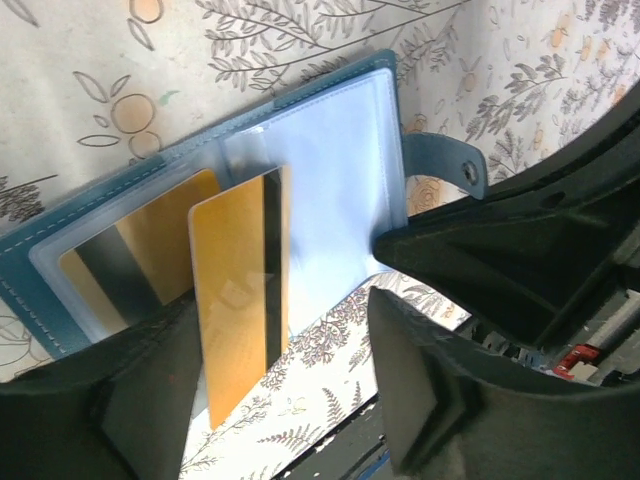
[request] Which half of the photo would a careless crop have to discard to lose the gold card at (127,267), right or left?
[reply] left
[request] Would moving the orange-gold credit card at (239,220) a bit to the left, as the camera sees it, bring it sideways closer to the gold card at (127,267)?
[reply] yes
